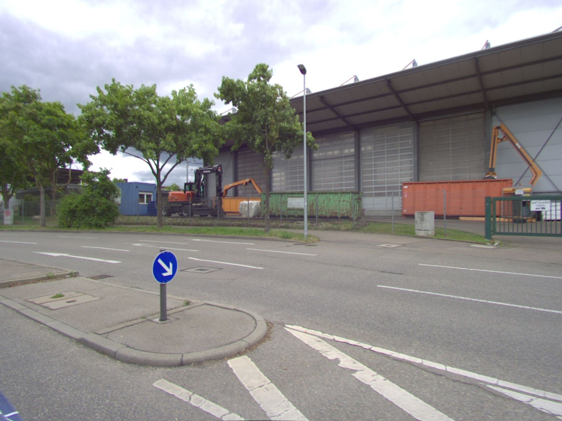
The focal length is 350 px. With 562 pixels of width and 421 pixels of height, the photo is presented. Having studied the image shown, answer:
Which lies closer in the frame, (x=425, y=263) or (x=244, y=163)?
(x=425, y=263)

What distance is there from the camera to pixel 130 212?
30721 mm

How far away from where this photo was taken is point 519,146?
23.4 metres

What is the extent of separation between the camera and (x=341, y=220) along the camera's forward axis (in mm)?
21918

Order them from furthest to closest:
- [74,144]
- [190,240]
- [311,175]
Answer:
[311,175] > [74,144] > [190,240]

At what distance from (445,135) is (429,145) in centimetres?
133

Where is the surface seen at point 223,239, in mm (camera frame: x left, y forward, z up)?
(3105, 18555, -1486)

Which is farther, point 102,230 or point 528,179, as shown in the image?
point 528,179

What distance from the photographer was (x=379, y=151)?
30954 mm

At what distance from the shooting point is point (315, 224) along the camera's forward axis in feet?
73.5

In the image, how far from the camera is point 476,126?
88.2ft

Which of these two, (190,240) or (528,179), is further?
(528,179)

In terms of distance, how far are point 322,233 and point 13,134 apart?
24046 millimetres

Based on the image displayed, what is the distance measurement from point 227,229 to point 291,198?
540 centimetres

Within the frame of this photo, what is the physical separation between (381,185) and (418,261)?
70.6 feet

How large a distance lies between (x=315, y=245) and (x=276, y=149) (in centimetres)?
601

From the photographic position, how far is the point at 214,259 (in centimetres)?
1081

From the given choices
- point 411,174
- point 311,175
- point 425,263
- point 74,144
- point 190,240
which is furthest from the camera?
point 311,175

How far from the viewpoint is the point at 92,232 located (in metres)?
22.2

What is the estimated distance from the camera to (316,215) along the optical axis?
22.9 meters

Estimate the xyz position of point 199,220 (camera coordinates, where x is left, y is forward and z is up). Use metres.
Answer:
(6.39, 27.07, -0.73)

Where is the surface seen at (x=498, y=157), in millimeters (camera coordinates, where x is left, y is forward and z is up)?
(-15485, 25981, 3663)

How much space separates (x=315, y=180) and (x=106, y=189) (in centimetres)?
1893
